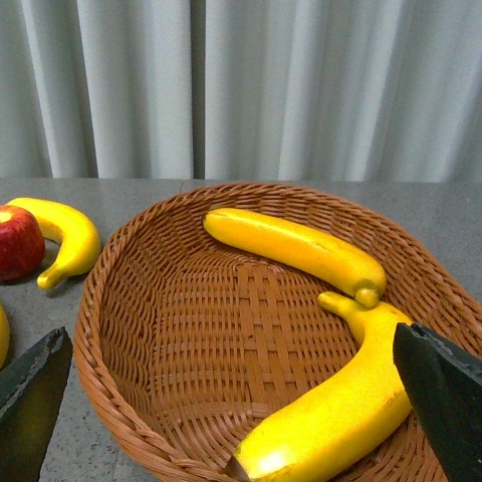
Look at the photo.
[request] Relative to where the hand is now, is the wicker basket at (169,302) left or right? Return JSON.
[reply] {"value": "left"}
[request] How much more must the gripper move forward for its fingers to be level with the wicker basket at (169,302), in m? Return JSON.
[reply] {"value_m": 0.194}
